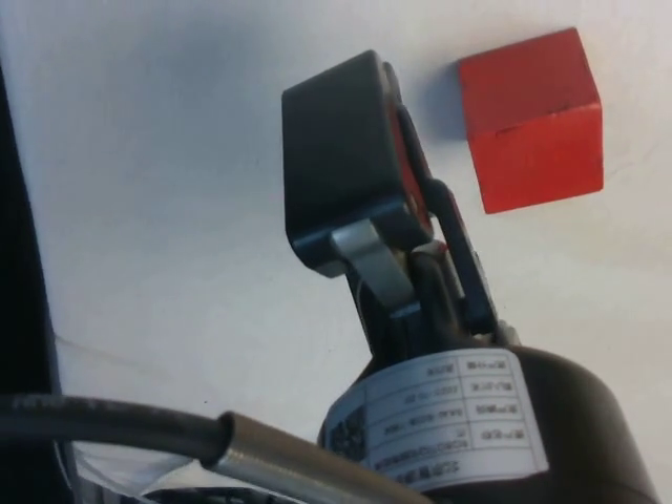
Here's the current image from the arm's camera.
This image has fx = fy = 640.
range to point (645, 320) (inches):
17.5
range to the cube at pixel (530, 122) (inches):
9.7
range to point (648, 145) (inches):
12.6
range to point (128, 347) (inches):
19.1
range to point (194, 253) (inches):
15.5
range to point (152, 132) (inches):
12.5
